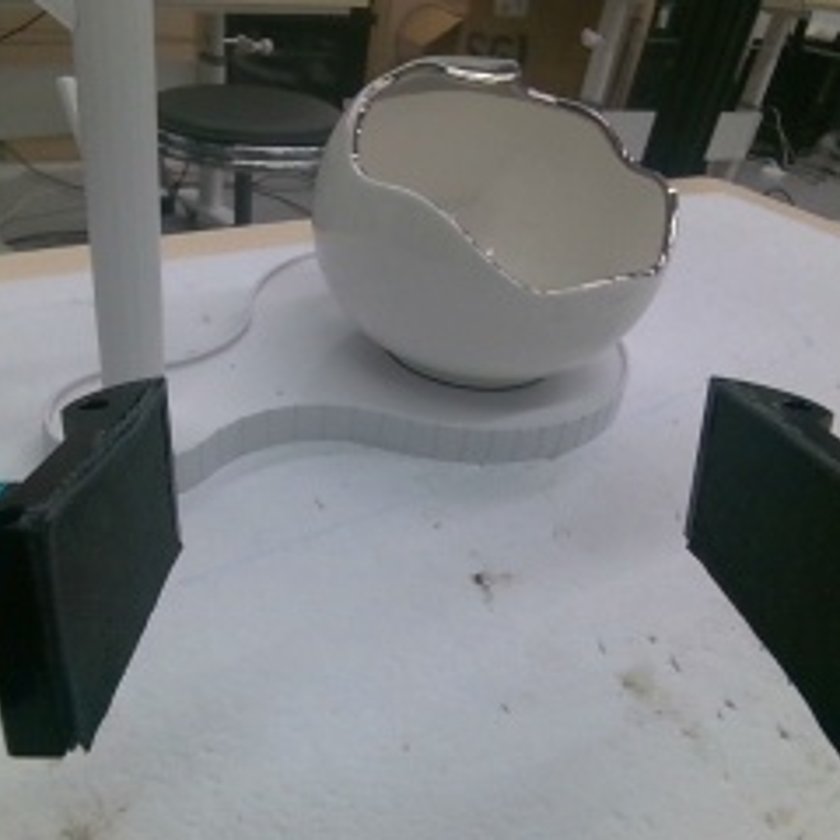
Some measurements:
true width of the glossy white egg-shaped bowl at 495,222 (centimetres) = 12.3
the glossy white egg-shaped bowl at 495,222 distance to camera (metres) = 0.341
